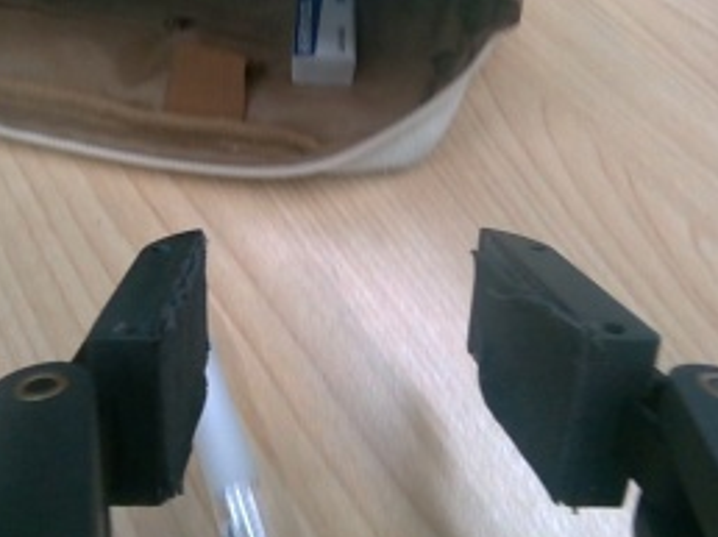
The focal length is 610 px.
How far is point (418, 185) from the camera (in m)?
0.171
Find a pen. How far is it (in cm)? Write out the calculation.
Pixel: (221, 443)
Edge pixels: (203, 474), (251, 460)
Size in the image = sqrt((251 - 203)^2 + (474 - 460)^2) = 50 px
Physical size: about 1.2 cm
Depth = focal length * physical size / size in the image = 610 * 1.2 / 50 = 14.6 cm
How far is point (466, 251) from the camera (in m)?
0.161
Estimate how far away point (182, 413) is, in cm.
8.0
